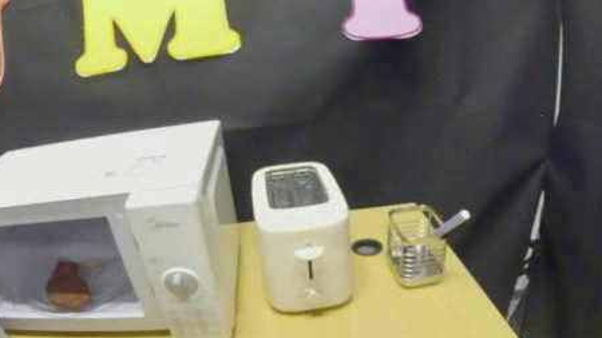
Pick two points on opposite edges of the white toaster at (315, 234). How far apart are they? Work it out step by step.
True size ~ 11.6 cm
Edges: (260, 242), (348, 230)
Size in pixels = sqrt((348 - 260)**2 + (242 - 230)**2) = 89 px
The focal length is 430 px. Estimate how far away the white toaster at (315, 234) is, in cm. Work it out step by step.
Distance from the camera = focal length * true size / size in pixels = 430 * 11.6 / 89 = 56.0 cm
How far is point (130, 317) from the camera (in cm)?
54.1
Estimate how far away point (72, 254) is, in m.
0.643
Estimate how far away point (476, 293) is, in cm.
59.6
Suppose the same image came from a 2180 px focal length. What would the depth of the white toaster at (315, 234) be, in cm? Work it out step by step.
Distance from the camera = focal length * true size / size in pixels = 2180 * 11.6 / 89 = 284.1 cm
